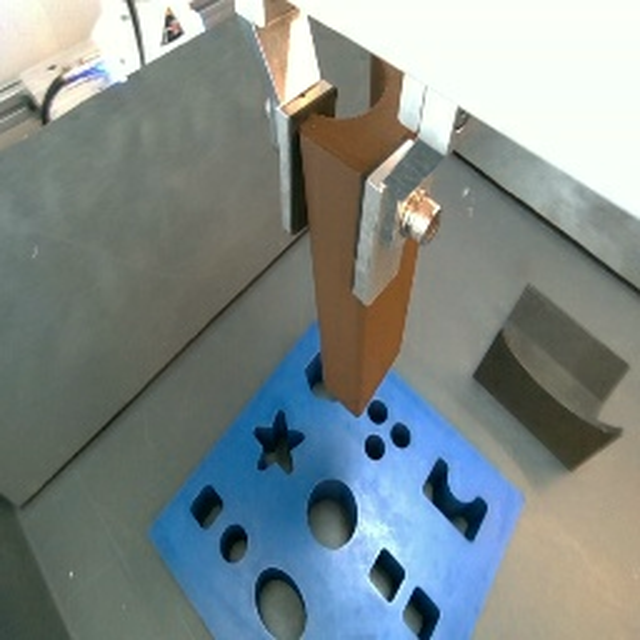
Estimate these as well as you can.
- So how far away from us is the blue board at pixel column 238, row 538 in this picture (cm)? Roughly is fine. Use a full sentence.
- From the viewpoint of this photo, the blue board at pixel column 238, row 538 is 35 cm away.
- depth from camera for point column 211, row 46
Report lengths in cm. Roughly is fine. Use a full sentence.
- Judging by eye, point column 211, row 46 is 43 cm from the camera.
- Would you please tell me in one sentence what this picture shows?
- A metal gripper holds a long brown block above a blue board with variously shaped holes, while a dark grey block with a curved cut-out lies to the right.
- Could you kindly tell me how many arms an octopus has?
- An octopus has eight arms.
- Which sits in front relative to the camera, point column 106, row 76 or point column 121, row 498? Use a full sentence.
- Checking point column 106, row 76 against point column 121, row 498, the one with less depth is point column 121, row 498.
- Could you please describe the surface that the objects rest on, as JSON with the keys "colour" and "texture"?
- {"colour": "grey", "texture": "smooth"}
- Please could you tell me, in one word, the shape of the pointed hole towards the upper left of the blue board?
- Star
